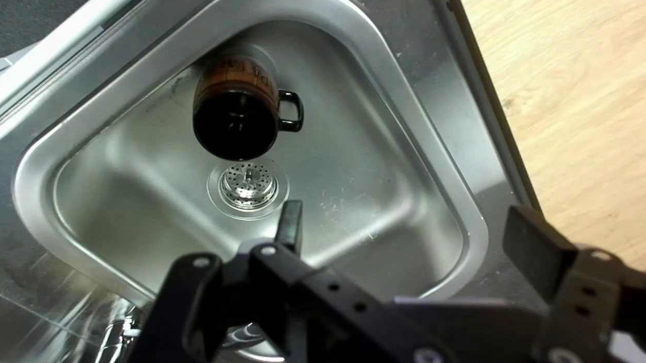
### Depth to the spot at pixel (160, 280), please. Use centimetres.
approximately 48.8 cm

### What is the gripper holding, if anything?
Nothing

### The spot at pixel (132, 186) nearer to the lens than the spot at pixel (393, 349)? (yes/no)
no

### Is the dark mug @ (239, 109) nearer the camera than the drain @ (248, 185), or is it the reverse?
the dark mug

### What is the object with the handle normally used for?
It is used for drinking hot drinks such as coffee or tea.

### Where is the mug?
The mug is in the metal sink, next to the drain.

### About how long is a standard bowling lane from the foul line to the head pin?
About 18 metres (60 feet)

